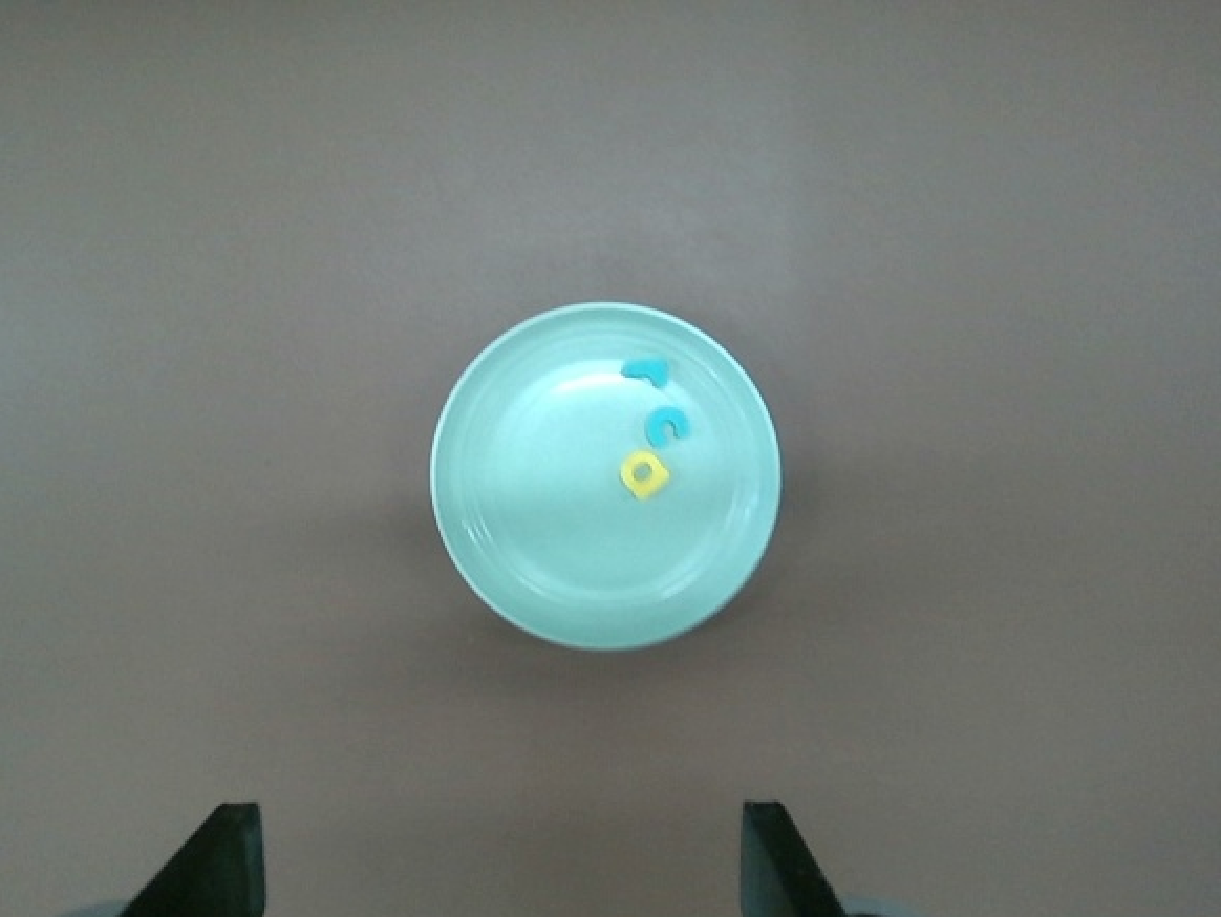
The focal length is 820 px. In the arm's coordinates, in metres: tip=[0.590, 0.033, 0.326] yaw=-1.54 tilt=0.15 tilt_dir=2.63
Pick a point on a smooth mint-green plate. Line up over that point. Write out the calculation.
Smooth mint-green plate: pixel (598, 555)
Where the gripper would land: (580, 500)
Gap right in the picture ≈ 0.010 m
Gap up in the picture ≈ -0.032 m
Picture right, in the arm's axes = (cos(yaw), sin(yaw)) = (cos(-1.54), sin(-1.54)) = (0.031, -1.000)
Picture up, in the arm's axes = (-sin(yaw), cos(yaw)) = (1.000, 0.031)
Move = gap right × picture right + gap up × picture up = 0.010 × (0.031, -1.000) + (-0.032) × (1.000, 0.031) = (-0.032, -0.011) m
New position = tip + move = (0.590, 0.033) + (-0.032, -0.011) = (0.558, 0.022) m
Distance to move = √((-0.032)² + (-0.011)²) = 0.034 m
Lined up to begin with (within 0.02 m)? 0.034 ≥ 0.02, so no
